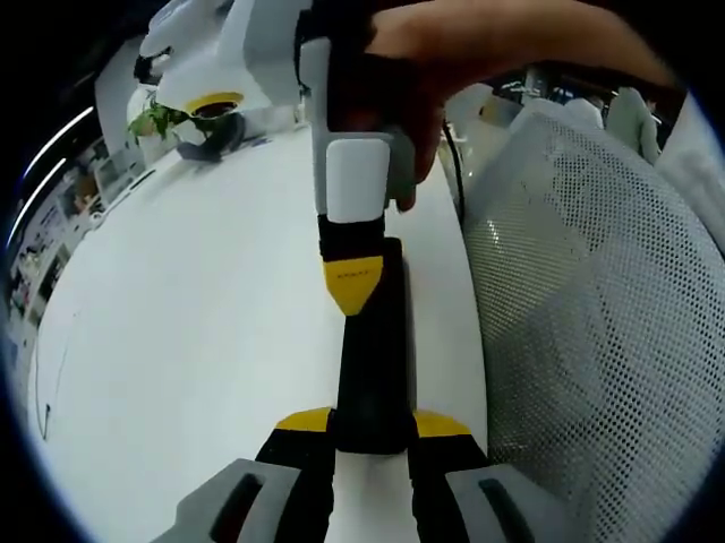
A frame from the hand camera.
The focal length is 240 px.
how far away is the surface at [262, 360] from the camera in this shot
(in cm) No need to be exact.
14 cm
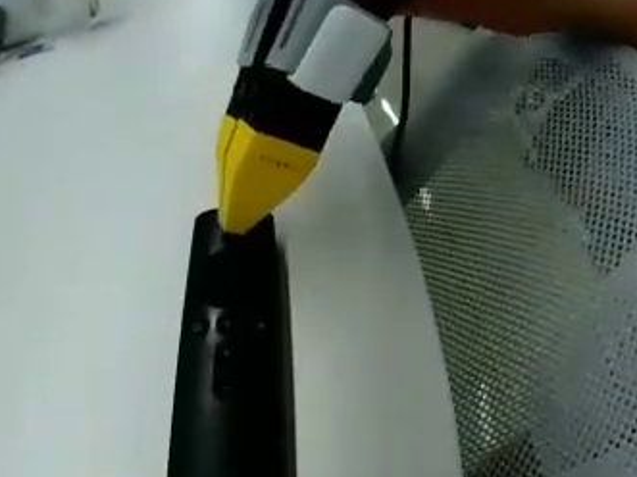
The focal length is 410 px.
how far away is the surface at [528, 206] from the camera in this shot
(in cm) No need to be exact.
17 cm
